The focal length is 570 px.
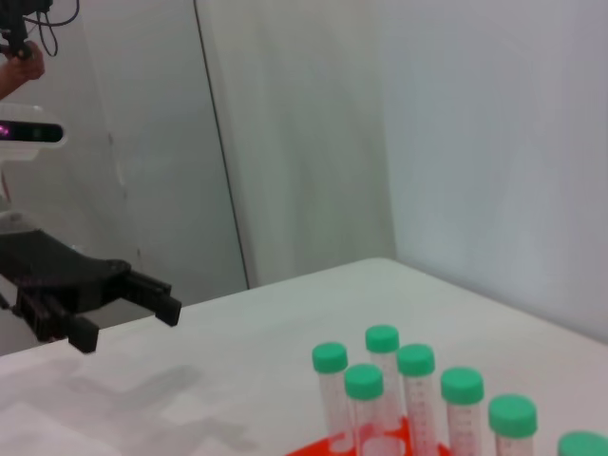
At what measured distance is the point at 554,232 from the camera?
0.626m

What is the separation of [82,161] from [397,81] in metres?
1.175

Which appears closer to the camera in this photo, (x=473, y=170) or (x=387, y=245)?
(x=473, y=170)

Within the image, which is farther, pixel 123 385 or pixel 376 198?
pixel 376 198

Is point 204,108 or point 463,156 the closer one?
point 463,156

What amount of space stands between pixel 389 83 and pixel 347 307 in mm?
328

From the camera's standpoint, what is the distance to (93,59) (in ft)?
5.361

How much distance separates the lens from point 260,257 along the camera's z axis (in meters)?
1.639

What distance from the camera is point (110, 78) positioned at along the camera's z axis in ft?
5.427

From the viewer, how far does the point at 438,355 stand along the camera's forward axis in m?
0.608

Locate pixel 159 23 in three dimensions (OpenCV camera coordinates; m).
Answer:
(-0.431, -0.591, 1.658)

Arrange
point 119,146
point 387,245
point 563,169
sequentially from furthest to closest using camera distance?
point 119,146
point 387,245
point 563,169

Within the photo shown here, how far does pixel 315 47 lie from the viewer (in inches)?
43.64

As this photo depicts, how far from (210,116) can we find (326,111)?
70.3cm

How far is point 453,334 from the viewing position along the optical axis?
25.68 inches

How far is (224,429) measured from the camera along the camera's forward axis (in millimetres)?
514

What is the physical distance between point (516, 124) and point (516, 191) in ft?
0.248

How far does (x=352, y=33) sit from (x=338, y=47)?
0.052 metres

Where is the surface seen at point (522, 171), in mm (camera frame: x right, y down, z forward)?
(235, -65, 641)

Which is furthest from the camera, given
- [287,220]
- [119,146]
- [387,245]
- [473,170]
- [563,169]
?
[119,146]

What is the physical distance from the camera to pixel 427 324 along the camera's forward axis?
0.685 meters

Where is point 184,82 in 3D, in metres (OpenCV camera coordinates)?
(-0.369, -0.436, 1.702)

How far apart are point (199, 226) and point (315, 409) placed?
131.9cm
